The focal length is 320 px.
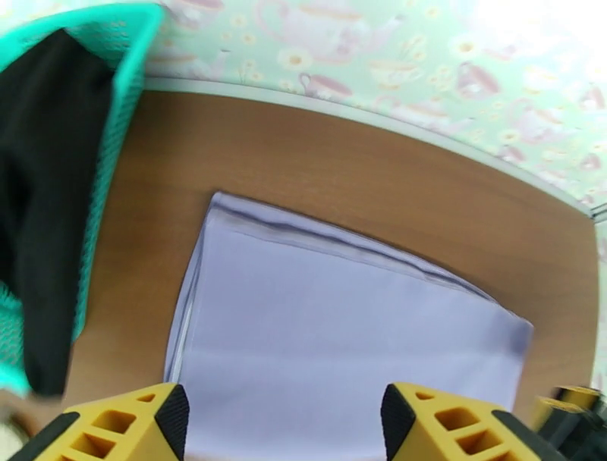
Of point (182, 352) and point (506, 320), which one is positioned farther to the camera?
point (506, 320)

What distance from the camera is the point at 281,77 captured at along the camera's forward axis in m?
0.337

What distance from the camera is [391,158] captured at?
0.345m

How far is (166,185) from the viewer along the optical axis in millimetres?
293

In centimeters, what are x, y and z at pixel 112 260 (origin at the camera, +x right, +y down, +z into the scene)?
(-16.8, 2.0, 26.9)

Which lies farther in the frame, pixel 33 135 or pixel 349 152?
pixel 349 152

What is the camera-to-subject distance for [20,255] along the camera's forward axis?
0.150 metres

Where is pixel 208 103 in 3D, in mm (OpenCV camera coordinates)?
(-89, -149, 319)

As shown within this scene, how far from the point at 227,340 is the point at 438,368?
22.9 centimetres

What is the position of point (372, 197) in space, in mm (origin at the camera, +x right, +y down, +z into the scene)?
(87, -44, 329)

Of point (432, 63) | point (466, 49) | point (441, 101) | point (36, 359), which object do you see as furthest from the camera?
point (441, 101)

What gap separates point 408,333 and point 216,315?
19.3 centimetres

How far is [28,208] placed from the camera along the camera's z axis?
155 mm

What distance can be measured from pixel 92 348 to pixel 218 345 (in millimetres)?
127

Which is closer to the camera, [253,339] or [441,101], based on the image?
[253,339]

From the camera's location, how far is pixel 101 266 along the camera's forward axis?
265 mm

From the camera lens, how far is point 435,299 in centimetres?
31.8

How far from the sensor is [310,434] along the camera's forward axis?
26.6cm

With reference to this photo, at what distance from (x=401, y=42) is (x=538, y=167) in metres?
0.357

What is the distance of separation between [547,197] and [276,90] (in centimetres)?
47.3

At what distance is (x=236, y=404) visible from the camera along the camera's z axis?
26.2 cm

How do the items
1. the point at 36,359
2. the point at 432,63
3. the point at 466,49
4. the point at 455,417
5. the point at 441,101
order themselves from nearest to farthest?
1. the point at 455,417
2. the point at 36,359
3. the point at 466,49
4. the point at 432,63
5. the point at 441,101

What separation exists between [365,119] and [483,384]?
362 mm
